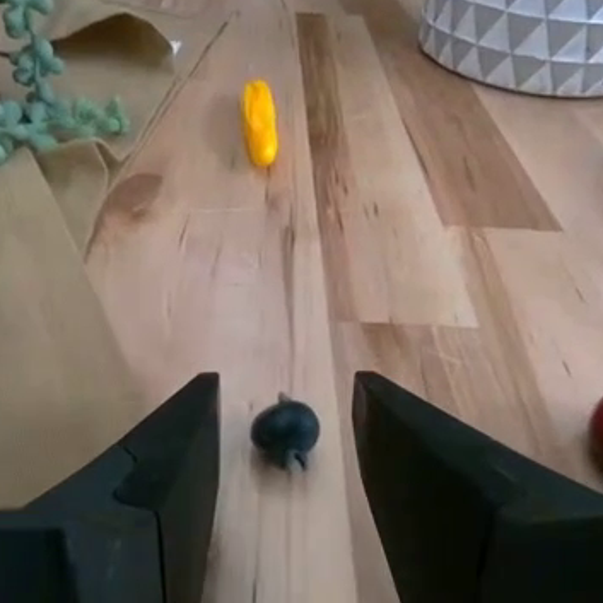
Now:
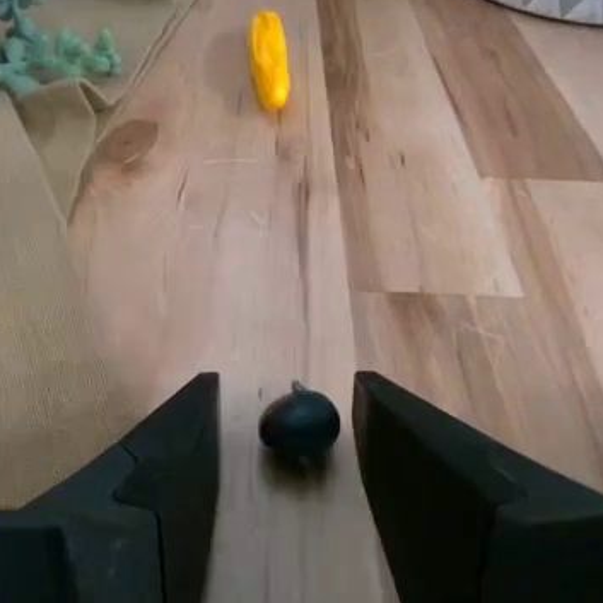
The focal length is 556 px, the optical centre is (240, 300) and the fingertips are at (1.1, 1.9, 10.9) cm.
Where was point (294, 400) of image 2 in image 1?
[282, 408]
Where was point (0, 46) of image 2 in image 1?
[24, 109]
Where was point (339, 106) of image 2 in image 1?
[320, 163]
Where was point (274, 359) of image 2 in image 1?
[262, 376]
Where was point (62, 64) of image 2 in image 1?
[78, 125]
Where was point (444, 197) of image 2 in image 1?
[412, 242]
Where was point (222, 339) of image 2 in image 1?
[218, 359]
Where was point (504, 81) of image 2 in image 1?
[466, 143]
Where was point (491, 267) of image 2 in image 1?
[451, 302]
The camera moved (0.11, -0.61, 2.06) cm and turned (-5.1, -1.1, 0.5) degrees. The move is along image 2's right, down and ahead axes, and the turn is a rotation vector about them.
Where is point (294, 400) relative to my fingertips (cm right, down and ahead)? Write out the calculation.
Match in image 1: (282, 408)
Lens distortion: small
With the camera's turn undone = (282, 408) rotated by (5.1, 1.1, -0.5) degrees = (293, 357)
Disparity in y = 357 - 400 = -43 px
Pixels from centre = 357 - 300 = 57 px
Depth = (focal length * move down - pixels from centre * move ahead) / disparity = (556 * (-0.61) - 57 * 2.06) / (-43) = (-339.16 - 117.42) / (-43) = -456.58 / (-43) = 10.6 cm
Right of the camera = (x - centre x) * depth / focal length = (294 - 240) * 10.6 / 556 = 1.0 cm
Down from the camera = (y - centre y) * depth / focal length = (400 - 300) * 10.6 / 556 = 1.9 cm
Offset = (right, down, depth) - fingertips = (1.0, 1.9, 10.6) - (1.1, 1.9, 10.9) = (-0.1, 0.0, -0.3) cm
If I closed now, would that point be between the fingertips? yes
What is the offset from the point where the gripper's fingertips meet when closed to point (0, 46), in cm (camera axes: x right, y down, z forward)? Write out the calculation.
Match in image 1: (24, 109)
Lens distortion: small
With the camera's turn undone = (24, 109) rotated by (5.1, 1.1, -0.5) degrees = (27, 55)
Disparity in x = 27 - 0 = 27 px
Pixels from centre = 27 - 240 = -213 px
Depth = (focal length * move right - pixels from centre * move ahead) / disparity = (556 * 0.11 - (-213) * 2.06) / 27 = (61.16 - (-438.78)) / 27 = 499.94 / 27 = 18.5 cm
Right of the camera = (x - centre x) * depth / focal length = (0 - 240) * 18.5 / 556 = -8.0 cm
Down from the camera = (y - centre y) * depth / focal length = (46 - 300) * 18.5 / 556 = -8.5 cm
Offset = (right, down, depth) - fingertips = (-8.0, -8.5, 18.5) - (1.1, 1.9, 10.9) = (-9.1, -10.4, 7.6) cm
If I closed now, would that point be between the fingertips? no
